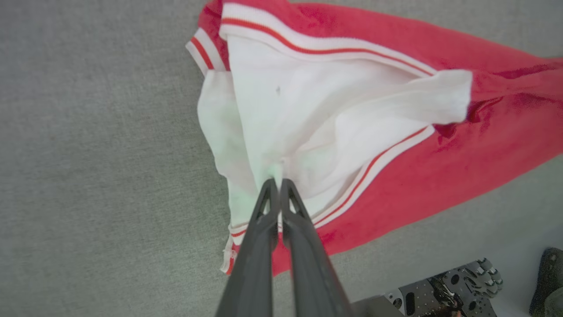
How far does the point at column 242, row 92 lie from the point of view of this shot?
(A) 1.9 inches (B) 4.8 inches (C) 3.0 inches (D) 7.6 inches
B
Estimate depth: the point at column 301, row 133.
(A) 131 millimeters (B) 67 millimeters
A
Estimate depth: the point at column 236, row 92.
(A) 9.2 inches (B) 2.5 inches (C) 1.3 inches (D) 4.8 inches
D
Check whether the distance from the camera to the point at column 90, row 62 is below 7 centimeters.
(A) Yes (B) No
B
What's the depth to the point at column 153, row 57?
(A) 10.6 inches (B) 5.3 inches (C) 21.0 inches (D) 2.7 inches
B
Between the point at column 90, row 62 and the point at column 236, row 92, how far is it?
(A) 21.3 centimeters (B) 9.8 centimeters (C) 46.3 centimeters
B
